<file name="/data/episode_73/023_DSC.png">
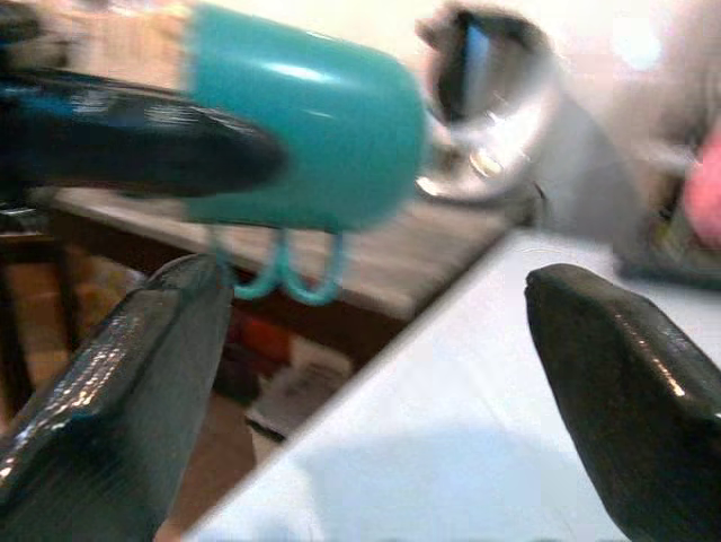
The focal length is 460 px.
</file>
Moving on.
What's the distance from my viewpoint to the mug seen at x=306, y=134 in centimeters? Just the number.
15.2
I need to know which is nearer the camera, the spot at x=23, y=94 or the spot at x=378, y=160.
spot at x=23, y=94
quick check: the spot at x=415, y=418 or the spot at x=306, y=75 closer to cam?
spot at x=306, y=75
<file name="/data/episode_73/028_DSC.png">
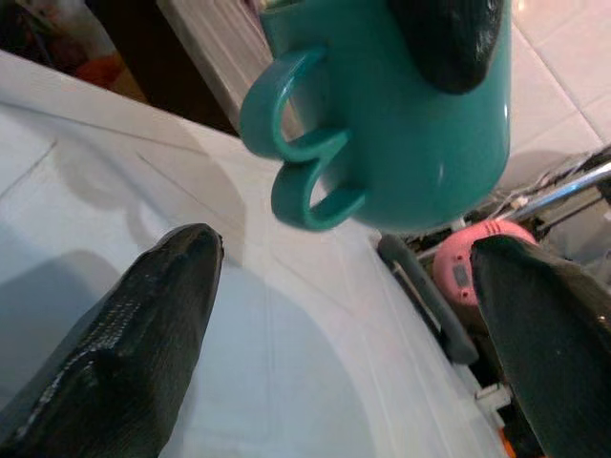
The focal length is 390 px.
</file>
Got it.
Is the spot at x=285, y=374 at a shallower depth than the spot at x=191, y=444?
no
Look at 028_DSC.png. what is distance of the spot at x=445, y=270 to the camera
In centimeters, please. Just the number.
59.5
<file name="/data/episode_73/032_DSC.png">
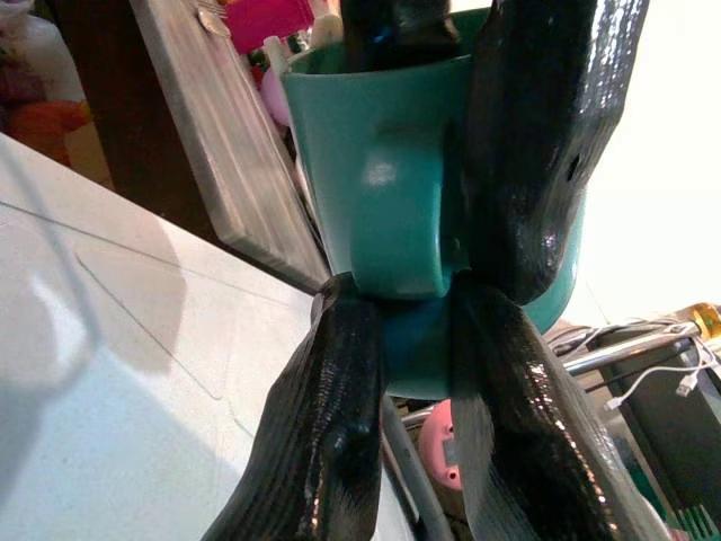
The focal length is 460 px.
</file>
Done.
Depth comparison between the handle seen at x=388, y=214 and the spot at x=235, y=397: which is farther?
spot at x=235, y=397
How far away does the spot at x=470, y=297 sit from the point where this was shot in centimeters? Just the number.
7.8
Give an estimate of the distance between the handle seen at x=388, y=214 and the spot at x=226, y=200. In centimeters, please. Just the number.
31.0
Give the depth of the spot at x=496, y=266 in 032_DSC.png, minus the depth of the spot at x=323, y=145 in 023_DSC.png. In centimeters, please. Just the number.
-7.4
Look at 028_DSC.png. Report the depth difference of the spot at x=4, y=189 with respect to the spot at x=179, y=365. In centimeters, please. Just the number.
3.1
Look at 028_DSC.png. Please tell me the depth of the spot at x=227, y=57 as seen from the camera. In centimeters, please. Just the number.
43.3
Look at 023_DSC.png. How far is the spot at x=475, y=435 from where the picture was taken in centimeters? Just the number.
23.3
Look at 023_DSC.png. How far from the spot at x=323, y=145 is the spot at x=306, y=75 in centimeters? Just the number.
2.3
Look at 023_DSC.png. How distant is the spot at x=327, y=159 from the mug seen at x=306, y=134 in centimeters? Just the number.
1.2
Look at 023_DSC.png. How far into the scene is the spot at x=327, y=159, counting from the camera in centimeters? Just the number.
15.9
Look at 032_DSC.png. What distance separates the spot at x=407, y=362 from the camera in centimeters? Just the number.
8.5
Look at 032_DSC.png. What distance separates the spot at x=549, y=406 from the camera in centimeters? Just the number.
6.1
